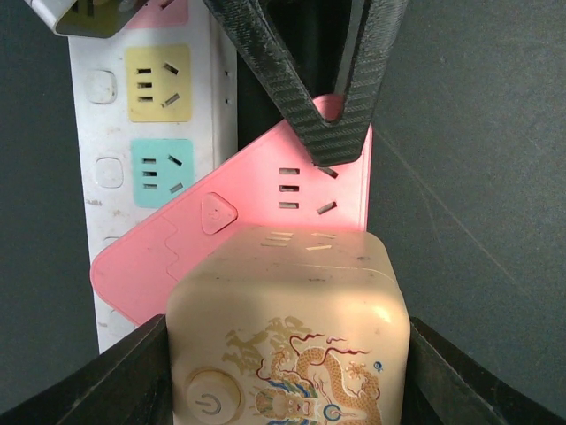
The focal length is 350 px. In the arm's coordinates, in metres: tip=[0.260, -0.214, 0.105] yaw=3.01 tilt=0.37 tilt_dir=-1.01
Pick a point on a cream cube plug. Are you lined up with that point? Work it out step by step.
Cream cube plug: pixel (288, 301)
Spot straight below the gripper: (286, 335)
Gap right in the image ≈ 0.005 m
Gap up in the image ≈ 0.018 m
Image right, in the arm's axes = (cos(yaw), sin(yaw)) = (cos(3.01), sin(3.01)) = (-0.991, 0.131)
Image up, in the arm's axes = (-sin(yaw), cos(yaw)) = (-0.131, -0.991)
Move = gap right × image right + gap up × image up = 0.005 × (-0.991, 0.131) + 0.018 × (-0.131, -0.991) = (-0.007, -0.017) m
Target = tip + move = (0.260, -0.214) + (-0.007, -0.017) = (0.253, -0.231) m
Length of the move = √((-0.007)² + (-0.017)²) = 0.018 m
Lined up (within 0.02 m)? 0.018 < 0.02, so yes
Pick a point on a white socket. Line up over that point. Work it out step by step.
White socket: pixel (97, 124)
Spot straight below the gripper: (286, 335)
Gap right in the image ≈ -0.112 m
Gap up in the image ≈ 0.065 m
Image right, in the arm's axes = (cos(yaw), sin(yaw)) = (cos(3.01), sin(3.01)) = (-0.991, 0.131)
Image up, in the arm's axes = (-sin(yaw), cos(yaw)) = (-0.131, -0.991)
Move = gap right × image right + gap up × image up = -0.112 × (-0.991, 0.131) + 0.065 × (-0.131, -0.991) = (0.102, -0.079) m
Target = tip + move = (0.260, -0.214) + (0.102, -0.079) = (0.362, -0.293) m
Length of the move = √(0.102² + (-0.079)²) = 0.129 m
Lined up before moving (within 0.02 m)? 0.129 ≥ 0.02, so no
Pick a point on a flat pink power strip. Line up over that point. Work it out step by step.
Flat pink power strip: pixel (265, 195)
Spot straight below the gripper: (286, 335)
Gap right in the image ≈ -0.019 m
Gap up in the image ≈ 0.035 m
Image right, in the arm's axes = (cos(yaw), sin(yaw)) = (cos(3.01), sin(3.01)) = (-0.991, 0.131)
Image up, in the arm's axes = (-sin(yaw), cos(yaw)) = (-0.131, -0.991)
Move = gap right × image right + gap up × image up = -0.019 × (-0.991, 0.131) + 0.035 × (-0.131, -0.991) = (0.014, -0.037) m
Target = tip + move = (0.260, -0.214) + (0.014, -0.037) = (0.274, -0.251) m
Length of the move = √(0.014² + (-0.037)²) = 0.040 m
Lined up before moving (within 0.02 m)? 0.040 ≥ 0.02, so no
